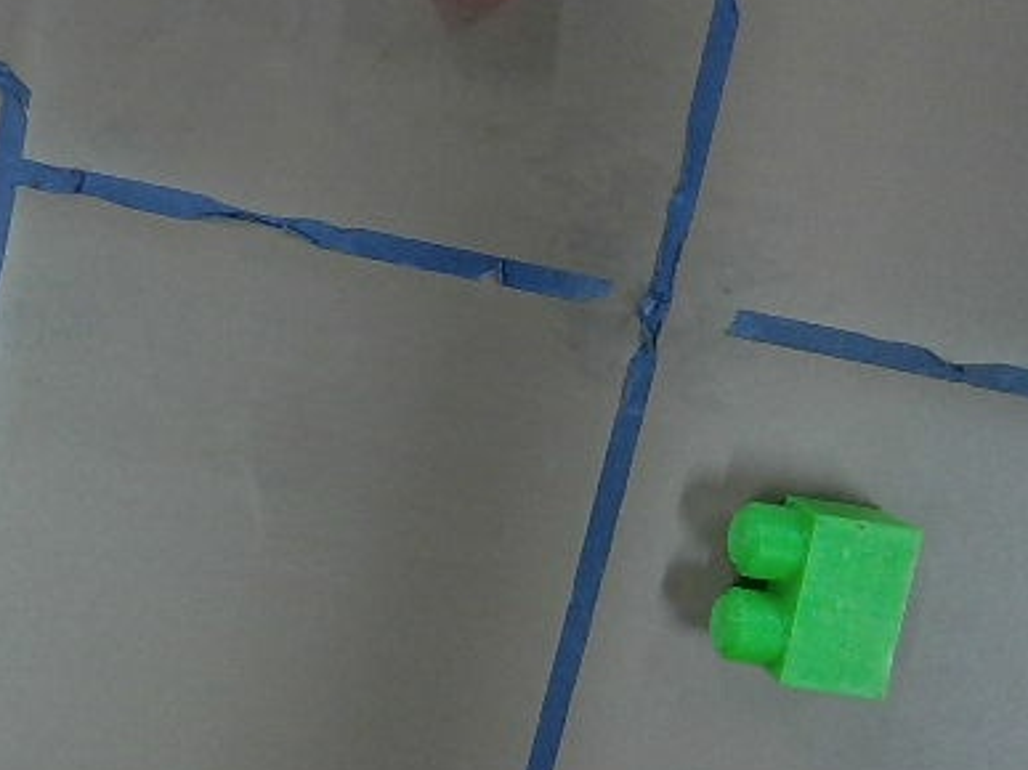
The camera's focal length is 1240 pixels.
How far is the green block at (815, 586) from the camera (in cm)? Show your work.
Actual size: about 6.5 cm
Edge pixels: (795, 686), (832, 502)
Size in pixels = sqrt((832 - 795)^2 + (686 - 502)^2) = 188 px
Depth = focal length * actual size / size in pixels = 1240 * 6.5 / 188 = 42.9 cm
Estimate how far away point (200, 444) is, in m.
0.46
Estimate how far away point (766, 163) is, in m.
0.44
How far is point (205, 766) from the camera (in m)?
0.47
